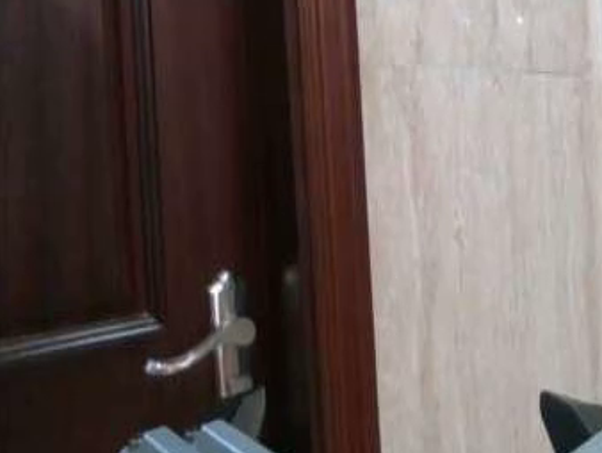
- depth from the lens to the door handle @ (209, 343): 63 cm
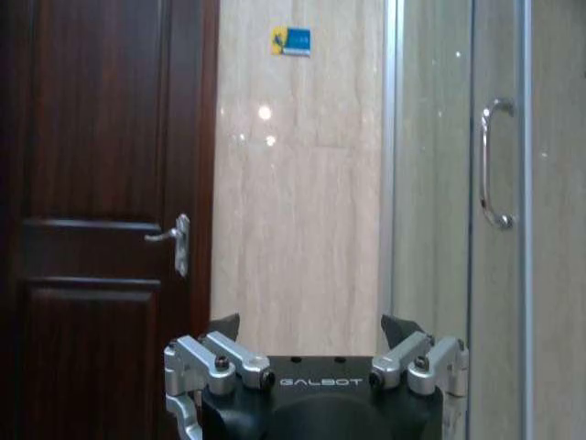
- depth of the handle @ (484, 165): 52 cm
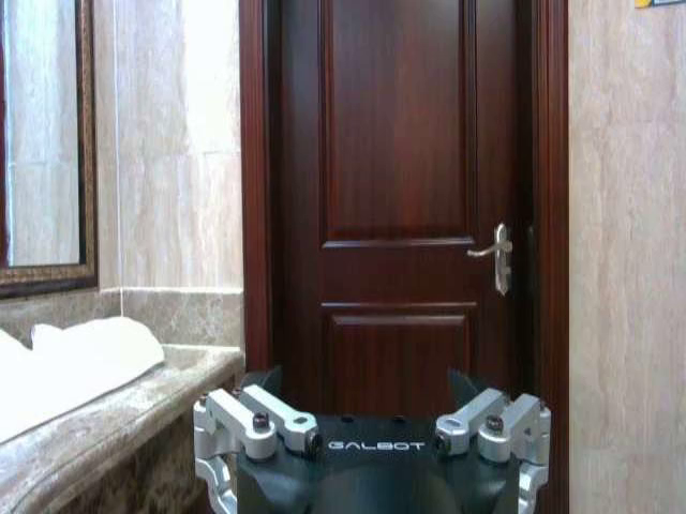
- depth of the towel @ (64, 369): 65 cm
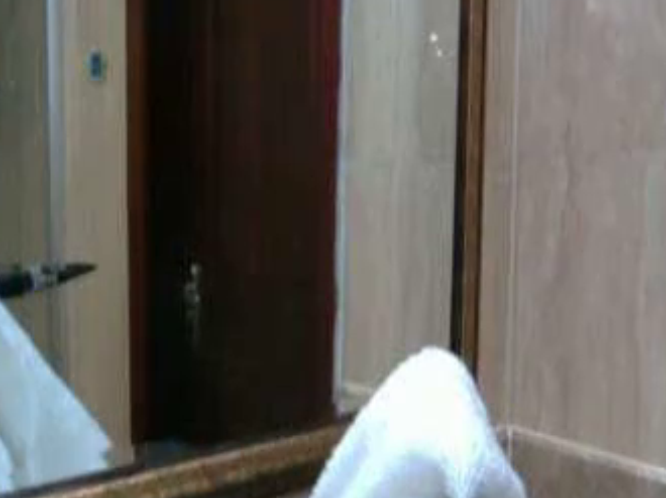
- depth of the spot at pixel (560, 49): 82 cm
